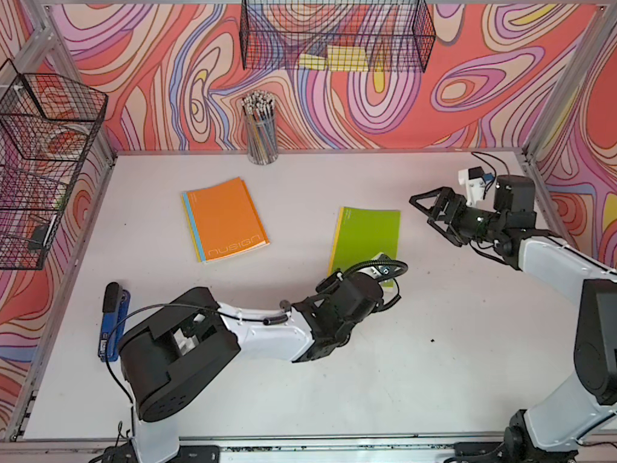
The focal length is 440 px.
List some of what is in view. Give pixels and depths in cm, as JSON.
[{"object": "metal pen cup", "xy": [261, 119], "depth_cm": 109.0}, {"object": "yellow sticky notes", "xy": [348, 60], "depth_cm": 84.1}]
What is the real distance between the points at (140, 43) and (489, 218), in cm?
83.6
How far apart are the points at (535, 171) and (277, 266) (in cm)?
79.1
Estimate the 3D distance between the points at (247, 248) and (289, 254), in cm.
9.5
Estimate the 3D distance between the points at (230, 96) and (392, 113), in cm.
42.8
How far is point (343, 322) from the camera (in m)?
0.679
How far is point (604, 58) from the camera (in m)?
0.977
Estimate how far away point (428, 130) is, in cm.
121.1
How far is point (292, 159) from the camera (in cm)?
123.3
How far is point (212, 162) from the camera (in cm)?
122.1
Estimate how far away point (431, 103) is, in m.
1.159
